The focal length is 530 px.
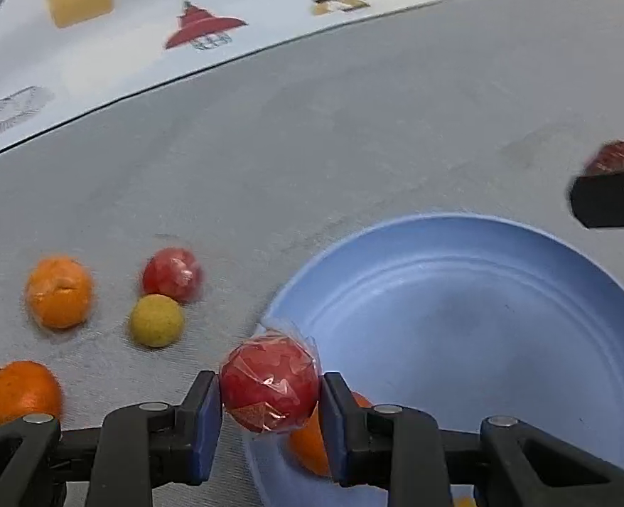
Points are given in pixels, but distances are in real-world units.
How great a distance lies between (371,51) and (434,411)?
1.034ft

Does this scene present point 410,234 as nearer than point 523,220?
Yes

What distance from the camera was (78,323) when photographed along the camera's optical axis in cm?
26.0

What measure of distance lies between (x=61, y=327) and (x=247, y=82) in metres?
0.24

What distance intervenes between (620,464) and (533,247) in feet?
0.39

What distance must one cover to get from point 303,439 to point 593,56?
0.45m

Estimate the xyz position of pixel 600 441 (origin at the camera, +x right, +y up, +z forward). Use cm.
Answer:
(13.5, -8.6, 20.8)

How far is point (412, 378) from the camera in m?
0.23

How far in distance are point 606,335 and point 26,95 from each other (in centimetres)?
47.1

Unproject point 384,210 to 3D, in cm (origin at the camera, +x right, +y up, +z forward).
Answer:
(4.3, 2.5, 31.0)

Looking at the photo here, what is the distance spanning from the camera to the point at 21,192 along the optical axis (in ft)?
1.08

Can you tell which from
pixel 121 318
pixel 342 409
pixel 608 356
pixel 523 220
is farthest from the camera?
pixel 523 220

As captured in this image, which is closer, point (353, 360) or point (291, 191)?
point (353, 360)

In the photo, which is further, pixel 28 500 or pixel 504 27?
pixel 504 27

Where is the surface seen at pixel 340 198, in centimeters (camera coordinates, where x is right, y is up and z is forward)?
(1.7, 3.3, 31.6)

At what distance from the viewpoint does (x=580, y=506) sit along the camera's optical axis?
2.50 inches

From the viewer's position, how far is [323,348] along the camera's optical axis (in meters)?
0.24

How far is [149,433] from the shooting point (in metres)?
0.10

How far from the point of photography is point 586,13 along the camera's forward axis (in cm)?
49.7

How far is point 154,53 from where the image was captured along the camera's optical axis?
0.44m

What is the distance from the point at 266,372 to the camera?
5.60 inches

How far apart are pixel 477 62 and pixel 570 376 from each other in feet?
0.95

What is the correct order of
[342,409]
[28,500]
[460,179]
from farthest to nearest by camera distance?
[460,179]
[342,409]
[28,500]
